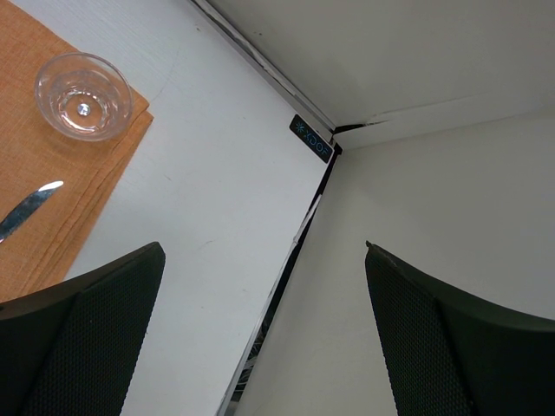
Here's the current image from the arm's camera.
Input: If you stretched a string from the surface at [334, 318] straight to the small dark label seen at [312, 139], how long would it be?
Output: The distance from the surface at [334, 318] to the small dark label seen at [312, 139] is 320 millimeters.
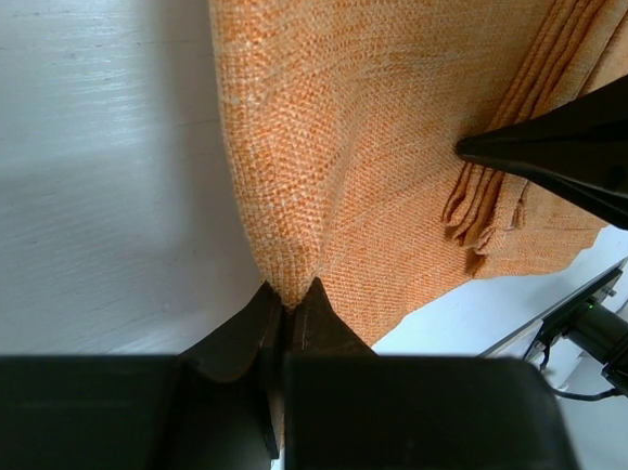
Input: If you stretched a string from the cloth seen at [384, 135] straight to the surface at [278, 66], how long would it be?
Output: The distance from the cloth seen at [384, 135] to the surface at [278, 66] is 68 millimeters.
